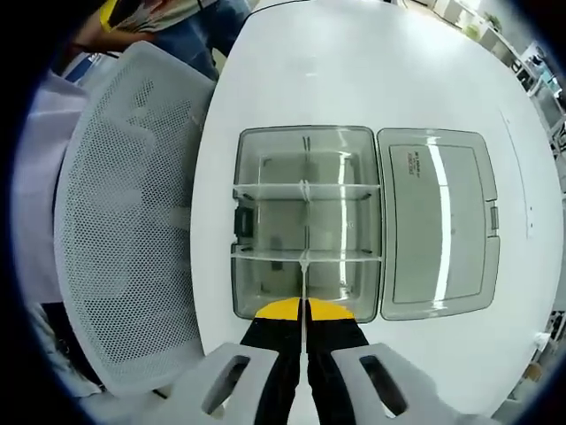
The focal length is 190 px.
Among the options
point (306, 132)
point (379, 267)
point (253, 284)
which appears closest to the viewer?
point (379, 267)

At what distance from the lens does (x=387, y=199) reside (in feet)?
0.465

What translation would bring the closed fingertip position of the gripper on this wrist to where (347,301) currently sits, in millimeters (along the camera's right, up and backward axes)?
(39, -30, -39)

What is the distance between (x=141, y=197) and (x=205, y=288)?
0.441 feet

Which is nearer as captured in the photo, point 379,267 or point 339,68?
point 379,267

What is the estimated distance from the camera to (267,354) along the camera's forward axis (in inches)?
2.16

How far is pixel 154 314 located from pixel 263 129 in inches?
9.62

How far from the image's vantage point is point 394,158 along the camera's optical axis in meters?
0.143

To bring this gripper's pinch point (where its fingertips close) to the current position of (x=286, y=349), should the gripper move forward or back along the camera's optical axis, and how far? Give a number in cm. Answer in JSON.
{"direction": "back", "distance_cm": 6.7}

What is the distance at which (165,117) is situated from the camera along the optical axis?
0.175 meters

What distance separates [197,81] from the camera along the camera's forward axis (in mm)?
196

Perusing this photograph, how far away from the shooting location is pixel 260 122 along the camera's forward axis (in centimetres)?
19.9

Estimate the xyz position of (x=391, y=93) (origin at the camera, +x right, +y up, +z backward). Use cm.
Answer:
(12.8, 16.6, -18.9)

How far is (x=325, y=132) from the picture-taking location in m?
0.150

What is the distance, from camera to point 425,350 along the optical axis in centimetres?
14.9

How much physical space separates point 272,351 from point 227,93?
11.34 inches

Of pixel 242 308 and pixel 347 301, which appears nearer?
pixel 242 308

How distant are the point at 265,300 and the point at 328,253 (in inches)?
3.19

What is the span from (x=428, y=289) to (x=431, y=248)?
35mm

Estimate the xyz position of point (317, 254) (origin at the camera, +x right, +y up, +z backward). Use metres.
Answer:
(0.017, -0.032, -0.150)

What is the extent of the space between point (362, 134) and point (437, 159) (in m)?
0.075

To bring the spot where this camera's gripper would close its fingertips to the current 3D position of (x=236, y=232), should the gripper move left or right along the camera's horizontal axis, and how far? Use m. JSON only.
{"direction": "left", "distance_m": 0.060}

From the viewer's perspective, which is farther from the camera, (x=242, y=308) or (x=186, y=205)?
(x=186, y=205)

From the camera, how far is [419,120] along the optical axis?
18.2 cm

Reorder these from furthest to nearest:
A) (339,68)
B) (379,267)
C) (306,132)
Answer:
(339,68), (306,132), (379,267)

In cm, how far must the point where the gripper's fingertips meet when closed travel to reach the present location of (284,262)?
5.8

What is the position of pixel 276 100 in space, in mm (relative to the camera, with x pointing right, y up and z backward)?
(-26, 144, -201)
